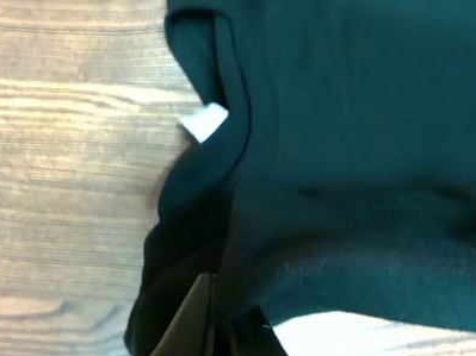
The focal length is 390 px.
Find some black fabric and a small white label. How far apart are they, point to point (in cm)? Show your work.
Black fabric: pixel (384, 197), depth: about 26.8 cm
Small white label: pixel (202, 123), depth: about 27.5 cm
Gap across the image: about 13.7 cm
Depth gap = 27.5 - 26.8 = 0.7 cm
Straight-line distance = sqrt(gap across the image^2 + depth gap^2) = sqrt(13.7^2 + 0.7^2) = 13.7 cm
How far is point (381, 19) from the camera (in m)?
0.272
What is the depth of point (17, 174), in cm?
28.1
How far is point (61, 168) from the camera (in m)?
0.281
